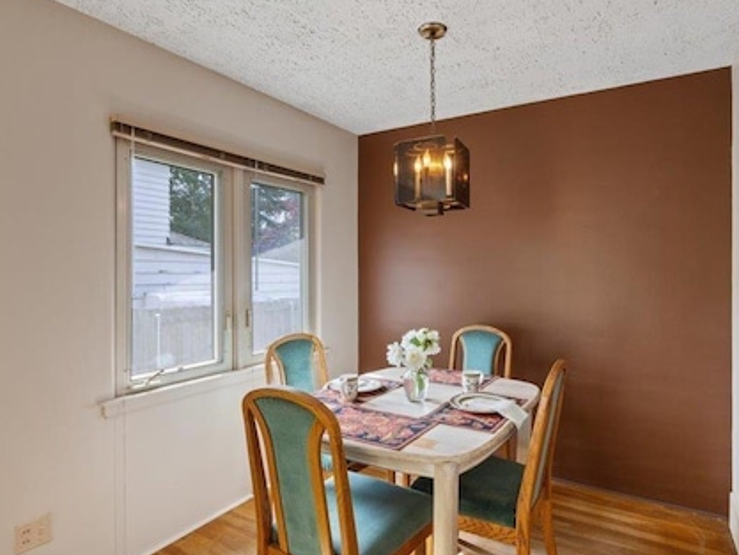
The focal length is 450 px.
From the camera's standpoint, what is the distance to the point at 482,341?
9.20 ft

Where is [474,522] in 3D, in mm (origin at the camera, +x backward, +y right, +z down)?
(-1740, 426, 973)

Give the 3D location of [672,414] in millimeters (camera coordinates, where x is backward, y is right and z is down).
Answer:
(-2402, 1768, 795)

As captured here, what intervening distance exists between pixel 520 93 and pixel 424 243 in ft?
4.07

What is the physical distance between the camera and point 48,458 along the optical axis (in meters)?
2.04

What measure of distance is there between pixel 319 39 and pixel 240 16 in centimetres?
38

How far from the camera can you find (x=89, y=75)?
85.7 inches

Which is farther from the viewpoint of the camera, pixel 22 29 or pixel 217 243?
pixel 217 243

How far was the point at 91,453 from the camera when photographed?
85.4 inches

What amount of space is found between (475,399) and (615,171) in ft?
5.56

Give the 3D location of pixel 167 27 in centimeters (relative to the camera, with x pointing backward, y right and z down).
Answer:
(-224, -93, -117)

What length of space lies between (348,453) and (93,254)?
1.49 meters

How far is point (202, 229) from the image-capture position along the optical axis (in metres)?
2.70

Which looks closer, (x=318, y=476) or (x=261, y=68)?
(x=318, y=476)

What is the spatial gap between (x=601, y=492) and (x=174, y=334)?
2670mm

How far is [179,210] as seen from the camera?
258cm

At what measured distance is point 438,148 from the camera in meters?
1.93

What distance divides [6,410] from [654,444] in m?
3.16

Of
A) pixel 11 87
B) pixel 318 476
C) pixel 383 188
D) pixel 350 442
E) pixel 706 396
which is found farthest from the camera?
pixel 383 188

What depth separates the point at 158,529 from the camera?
2.39 m

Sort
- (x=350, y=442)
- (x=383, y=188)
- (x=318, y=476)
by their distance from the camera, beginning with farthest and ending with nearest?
(x=383, y=188) → (x=350, y=442) → (x=318, y=476)

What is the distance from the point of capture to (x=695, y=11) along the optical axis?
1822 mm

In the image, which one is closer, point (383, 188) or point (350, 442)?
point (350, 442)
